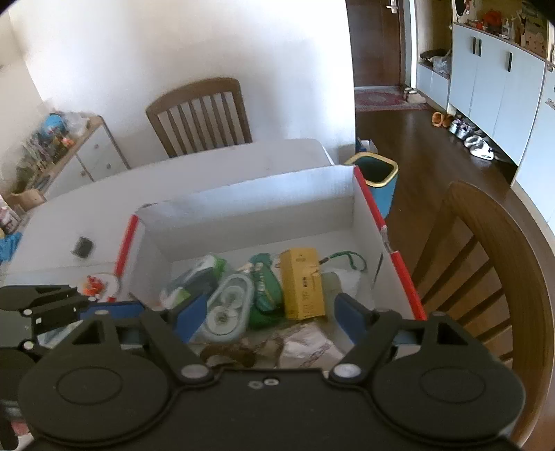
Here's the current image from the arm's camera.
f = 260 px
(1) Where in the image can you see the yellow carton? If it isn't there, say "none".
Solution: 302,284
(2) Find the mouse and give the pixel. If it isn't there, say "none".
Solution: none
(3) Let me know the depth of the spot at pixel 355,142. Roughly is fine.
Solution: 4 feet
